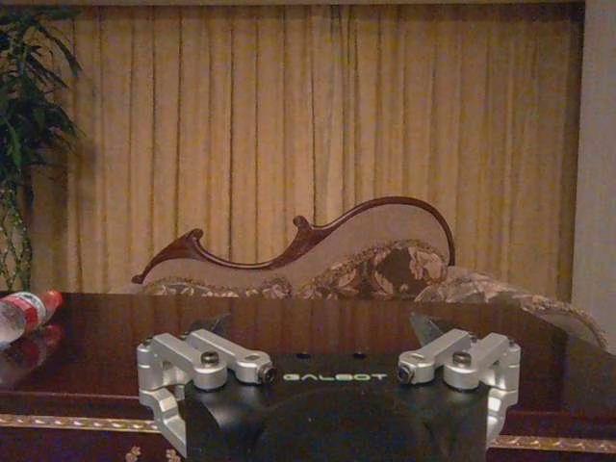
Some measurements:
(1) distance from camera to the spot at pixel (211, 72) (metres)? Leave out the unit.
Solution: 2.48
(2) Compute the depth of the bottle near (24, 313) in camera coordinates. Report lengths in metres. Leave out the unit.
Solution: 0.53
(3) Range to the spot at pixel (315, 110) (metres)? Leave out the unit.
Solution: 2.47
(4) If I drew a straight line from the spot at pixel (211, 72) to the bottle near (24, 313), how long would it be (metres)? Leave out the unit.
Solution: 2.30
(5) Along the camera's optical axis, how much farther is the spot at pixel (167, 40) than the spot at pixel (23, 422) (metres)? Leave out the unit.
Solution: 2.08
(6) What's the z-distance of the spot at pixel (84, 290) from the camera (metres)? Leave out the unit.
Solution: 2.58
